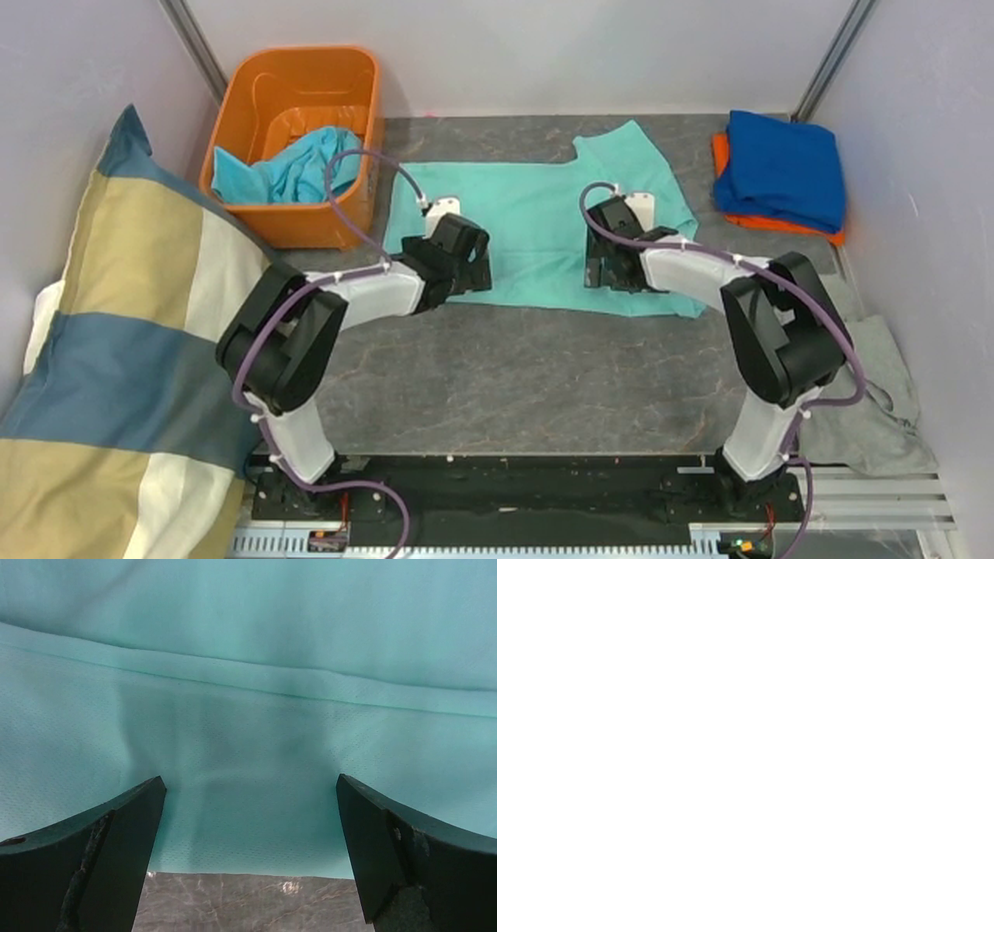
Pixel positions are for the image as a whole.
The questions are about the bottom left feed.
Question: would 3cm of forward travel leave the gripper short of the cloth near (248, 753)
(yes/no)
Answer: no

